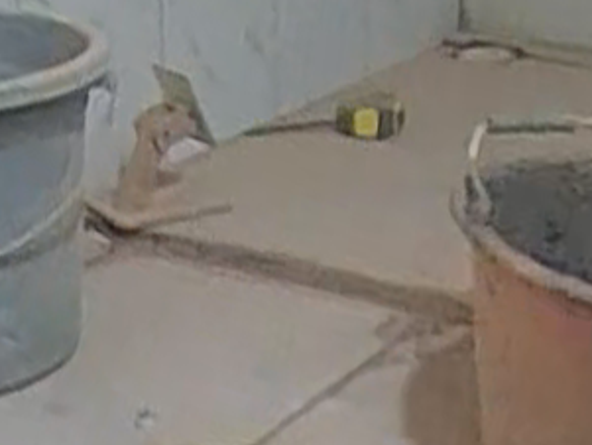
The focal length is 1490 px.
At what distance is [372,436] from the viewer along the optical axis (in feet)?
4.020

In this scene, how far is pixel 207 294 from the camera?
1.610 m

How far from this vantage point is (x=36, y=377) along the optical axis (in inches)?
51.82

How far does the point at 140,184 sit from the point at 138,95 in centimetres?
11.3

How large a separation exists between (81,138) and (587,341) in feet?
1.808

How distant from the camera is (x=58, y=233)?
4.445 ft

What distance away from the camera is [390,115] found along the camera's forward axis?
2.062 metres

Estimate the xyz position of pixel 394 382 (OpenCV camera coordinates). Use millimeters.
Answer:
(86, 140, 1298)

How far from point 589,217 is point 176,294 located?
524 mm

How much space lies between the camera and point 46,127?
1.311 metres

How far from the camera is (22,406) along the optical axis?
4.298 ft

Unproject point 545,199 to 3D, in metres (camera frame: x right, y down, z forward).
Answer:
(0.214, -0.019, 1.274)

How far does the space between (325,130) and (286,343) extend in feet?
2.471

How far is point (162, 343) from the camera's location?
156.5cm

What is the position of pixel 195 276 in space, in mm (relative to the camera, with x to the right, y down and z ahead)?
(-111, 60, 1649)

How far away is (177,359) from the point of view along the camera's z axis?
1.535 meters
